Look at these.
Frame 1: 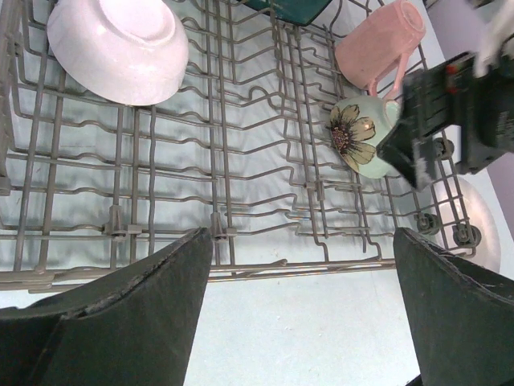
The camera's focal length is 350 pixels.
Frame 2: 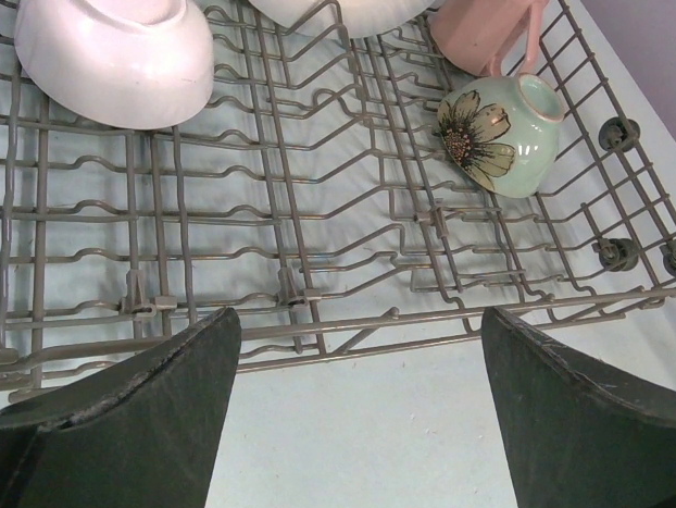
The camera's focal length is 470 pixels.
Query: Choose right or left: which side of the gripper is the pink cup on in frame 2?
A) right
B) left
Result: A)
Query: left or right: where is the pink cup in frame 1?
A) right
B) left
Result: A)
